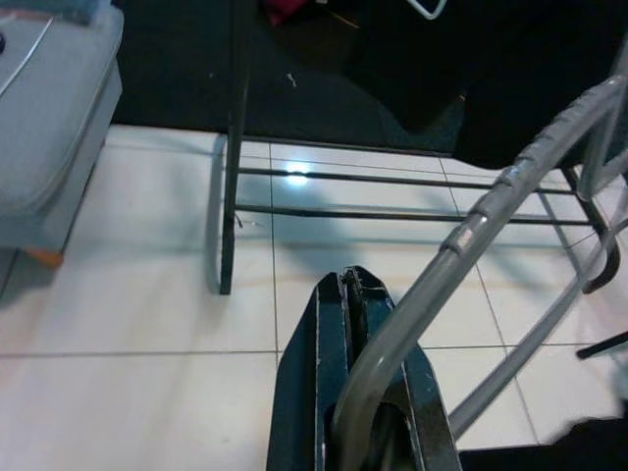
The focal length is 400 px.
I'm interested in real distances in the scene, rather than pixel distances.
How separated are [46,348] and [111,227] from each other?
265mm

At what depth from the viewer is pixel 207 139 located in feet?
3.352

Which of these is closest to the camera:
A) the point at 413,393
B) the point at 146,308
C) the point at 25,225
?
the point at 413,393

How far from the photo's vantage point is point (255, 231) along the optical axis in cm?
92.0

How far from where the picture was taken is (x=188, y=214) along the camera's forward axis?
884mm

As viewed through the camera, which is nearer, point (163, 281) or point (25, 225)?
point (25, 225)

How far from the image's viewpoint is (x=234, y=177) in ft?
2.212

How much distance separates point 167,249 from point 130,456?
0.385 m

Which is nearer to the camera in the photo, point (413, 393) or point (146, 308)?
point (413, 393)

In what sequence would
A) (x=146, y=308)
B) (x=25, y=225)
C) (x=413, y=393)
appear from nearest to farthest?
1. (x=413, y=393)
2. (x=25, y=225)
3. (x=146, y=308)

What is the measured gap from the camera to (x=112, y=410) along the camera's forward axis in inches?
26.28

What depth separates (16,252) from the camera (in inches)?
31.76

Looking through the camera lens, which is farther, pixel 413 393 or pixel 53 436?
pixel 53 436

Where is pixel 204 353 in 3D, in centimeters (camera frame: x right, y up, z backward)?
(-21.4, -22.9, -74.7)

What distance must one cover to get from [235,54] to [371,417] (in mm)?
550

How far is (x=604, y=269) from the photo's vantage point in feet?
3.285

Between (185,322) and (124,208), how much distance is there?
0.995 feet

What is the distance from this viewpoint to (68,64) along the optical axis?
2.105 ft

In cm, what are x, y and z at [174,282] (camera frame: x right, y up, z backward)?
(-29.2, -9.9, -80.3)

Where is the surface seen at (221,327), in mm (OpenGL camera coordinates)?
(-190, -186, -781)

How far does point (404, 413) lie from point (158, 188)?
94.1cm

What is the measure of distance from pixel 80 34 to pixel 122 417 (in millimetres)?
666

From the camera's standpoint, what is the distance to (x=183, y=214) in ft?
2.896
